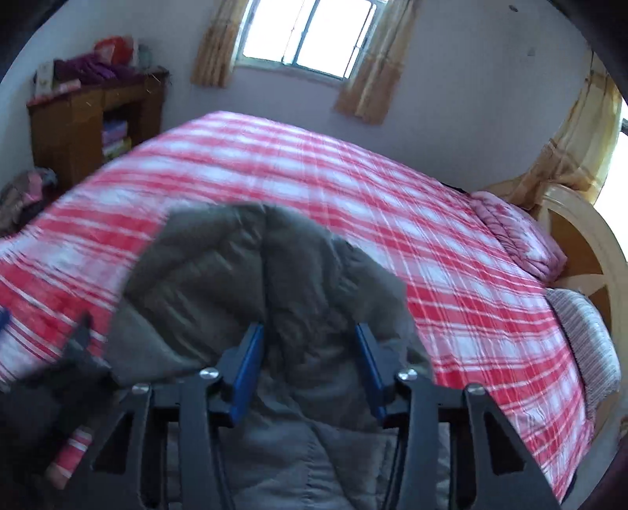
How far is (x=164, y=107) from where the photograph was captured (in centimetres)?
145.0

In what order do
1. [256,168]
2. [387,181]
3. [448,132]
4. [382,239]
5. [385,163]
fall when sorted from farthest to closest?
1. [448,132]
2. [385,163]
3. [387,181]
4. [256,168]
5. [382,239]

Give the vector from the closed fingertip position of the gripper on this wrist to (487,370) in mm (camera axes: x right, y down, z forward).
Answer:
(291, 127, 151)

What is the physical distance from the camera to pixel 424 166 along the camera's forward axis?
176.8 cm

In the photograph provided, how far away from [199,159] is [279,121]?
145.5 centimetres

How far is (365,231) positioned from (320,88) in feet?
5.335

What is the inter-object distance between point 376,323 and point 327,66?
2.040m

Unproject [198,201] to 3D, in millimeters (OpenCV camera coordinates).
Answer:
(-178, -112, 365)

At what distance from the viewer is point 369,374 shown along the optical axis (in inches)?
3.26

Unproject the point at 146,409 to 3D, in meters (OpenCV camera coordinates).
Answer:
(-0.049, 0.044, 0.053)

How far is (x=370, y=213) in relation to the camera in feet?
1.697

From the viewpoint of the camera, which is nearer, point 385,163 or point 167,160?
point 167,160

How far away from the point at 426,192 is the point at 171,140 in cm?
93.8

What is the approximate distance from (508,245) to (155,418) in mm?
1169

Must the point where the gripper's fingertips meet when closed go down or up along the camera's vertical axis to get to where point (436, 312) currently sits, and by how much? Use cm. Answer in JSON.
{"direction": "down", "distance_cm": 3.5}

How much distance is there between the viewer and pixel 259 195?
432 millimetres

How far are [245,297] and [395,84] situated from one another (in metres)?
1.949

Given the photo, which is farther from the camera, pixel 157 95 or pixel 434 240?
pixel 157 95

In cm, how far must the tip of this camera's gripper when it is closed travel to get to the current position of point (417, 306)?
27.0

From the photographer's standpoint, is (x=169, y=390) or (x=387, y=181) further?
(x=387, y=181)

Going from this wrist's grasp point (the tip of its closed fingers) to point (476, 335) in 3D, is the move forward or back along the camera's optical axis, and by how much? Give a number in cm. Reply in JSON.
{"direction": "forward", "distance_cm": 20.2}

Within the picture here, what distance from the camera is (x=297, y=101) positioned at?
1526mm

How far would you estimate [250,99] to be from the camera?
4.928ft

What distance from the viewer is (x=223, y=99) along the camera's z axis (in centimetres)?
148.0

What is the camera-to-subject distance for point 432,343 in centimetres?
29.2

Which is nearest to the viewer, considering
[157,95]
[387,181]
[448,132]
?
[387,181]

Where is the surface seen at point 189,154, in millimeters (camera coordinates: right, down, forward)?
(-285, -279, 495)
